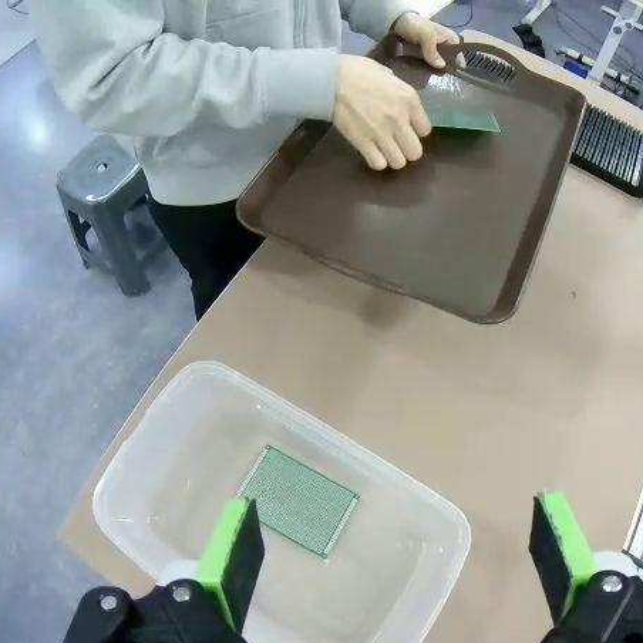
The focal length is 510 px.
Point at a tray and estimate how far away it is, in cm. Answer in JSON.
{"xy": [444, 231], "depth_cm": 51.3}
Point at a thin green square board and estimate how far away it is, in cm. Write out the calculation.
Position in the image: (302, 504)
Endpoints: (247, 474), (343, 527)
Apparent size = √((343 − 247)² + (527 − 474)²) = 110 px
Real size ≈ 11.9 cm
Depth = focal length × real size / apparent size = 510 × 11.9 / 110 = 55.2 cm
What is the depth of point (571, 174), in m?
0.809
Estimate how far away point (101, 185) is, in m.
1.231
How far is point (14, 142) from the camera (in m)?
1.785
